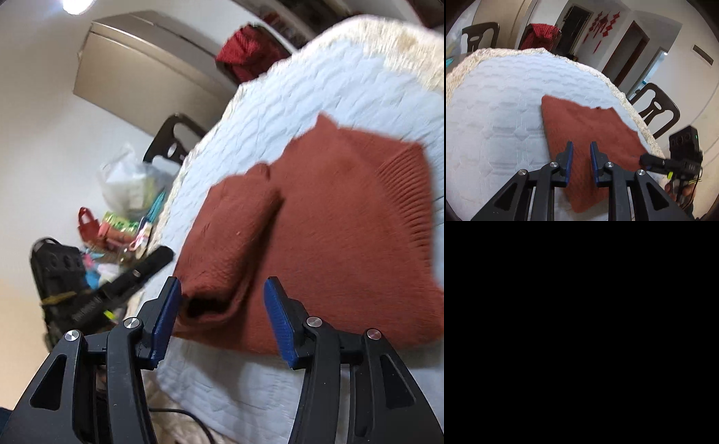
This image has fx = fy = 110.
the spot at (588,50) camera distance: 2491 mm
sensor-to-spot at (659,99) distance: 611 mm
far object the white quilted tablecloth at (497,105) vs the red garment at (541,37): the red garment
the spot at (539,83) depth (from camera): 262 mm
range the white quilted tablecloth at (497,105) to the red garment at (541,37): 875 mm
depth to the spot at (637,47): 2177 mm
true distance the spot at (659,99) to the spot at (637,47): 2618 mm
